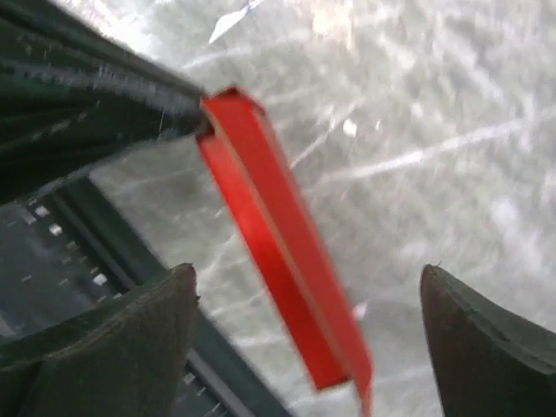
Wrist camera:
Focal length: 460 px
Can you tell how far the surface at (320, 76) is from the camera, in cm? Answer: 25.5cm
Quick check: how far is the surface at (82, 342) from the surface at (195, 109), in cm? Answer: 9.9cm
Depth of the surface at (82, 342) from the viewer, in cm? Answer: 8.7cm
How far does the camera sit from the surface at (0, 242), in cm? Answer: 28.6cm
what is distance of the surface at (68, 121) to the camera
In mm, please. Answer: 149mm
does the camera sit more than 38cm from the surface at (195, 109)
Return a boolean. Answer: False
